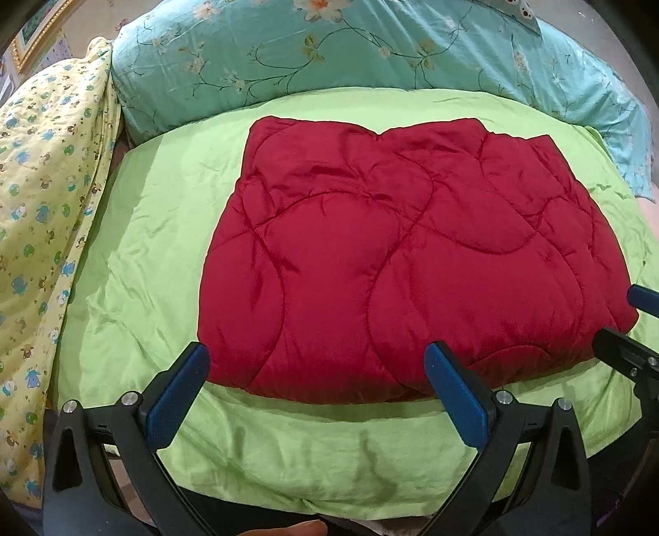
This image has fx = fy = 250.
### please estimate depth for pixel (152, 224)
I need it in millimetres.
365 millimetres

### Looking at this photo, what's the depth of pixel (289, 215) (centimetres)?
20.9 centimetres

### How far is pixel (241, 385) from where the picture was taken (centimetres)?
18.2 centimetres

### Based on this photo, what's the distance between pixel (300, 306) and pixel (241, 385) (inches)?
3.3 inches

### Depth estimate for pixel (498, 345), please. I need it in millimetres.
135 millimetres

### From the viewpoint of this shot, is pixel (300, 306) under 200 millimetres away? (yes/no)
yes

